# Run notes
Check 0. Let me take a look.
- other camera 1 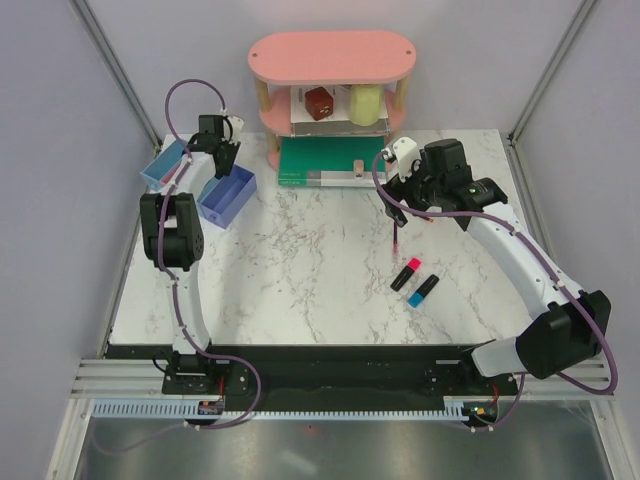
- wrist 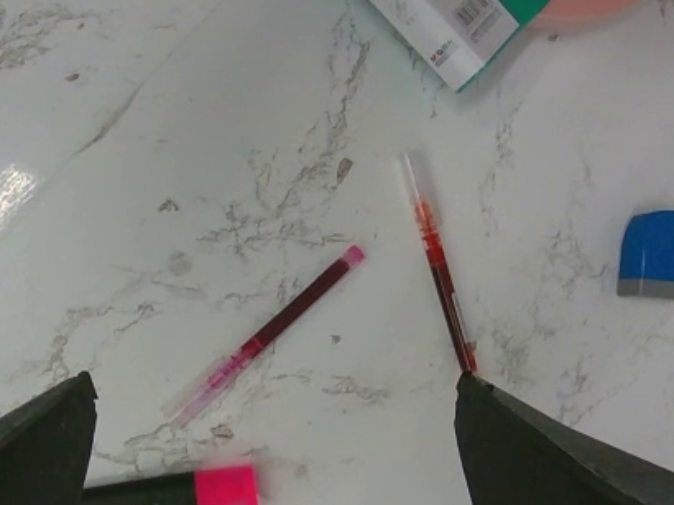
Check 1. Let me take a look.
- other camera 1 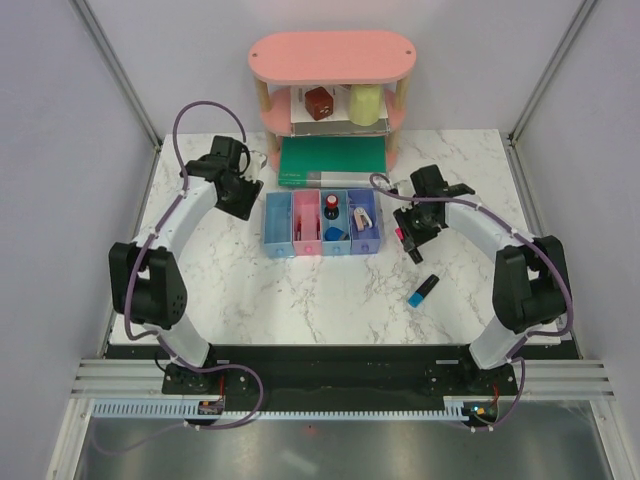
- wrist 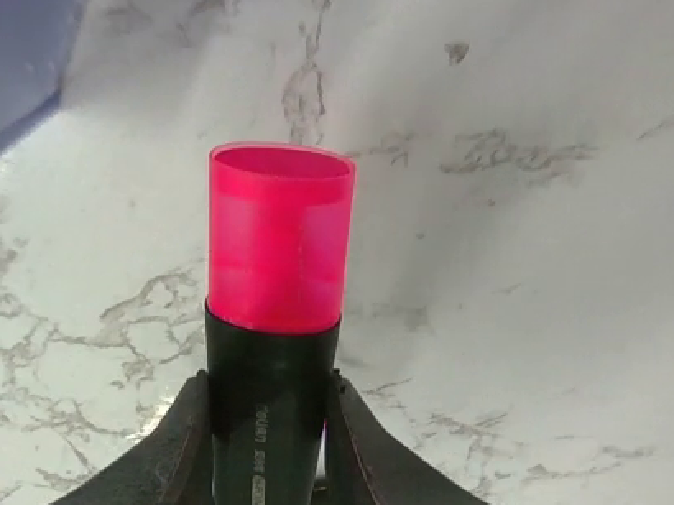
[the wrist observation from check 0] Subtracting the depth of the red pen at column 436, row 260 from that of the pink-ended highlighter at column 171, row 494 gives -0.05 meters.
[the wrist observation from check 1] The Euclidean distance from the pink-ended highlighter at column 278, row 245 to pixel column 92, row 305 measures 0.11 meters.
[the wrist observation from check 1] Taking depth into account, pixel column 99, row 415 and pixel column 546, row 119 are 0.17 meters apart.
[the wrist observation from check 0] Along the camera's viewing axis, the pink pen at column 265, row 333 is 0.35 meters out.
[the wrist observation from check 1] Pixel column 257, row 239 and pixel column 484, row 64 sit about 0.09 meters from each other.
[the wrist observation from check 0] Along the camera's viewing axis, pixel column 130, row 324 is 0.34 meters out.
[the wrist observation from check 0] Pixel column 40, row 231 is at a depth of 0.33 meters.
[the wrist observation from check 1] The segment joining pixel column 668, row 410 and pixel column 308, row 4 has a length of 0.17 meters.
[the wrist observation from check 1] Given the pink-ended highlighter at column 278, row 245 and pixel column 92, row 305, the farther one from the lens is pixel column 92, row 305.
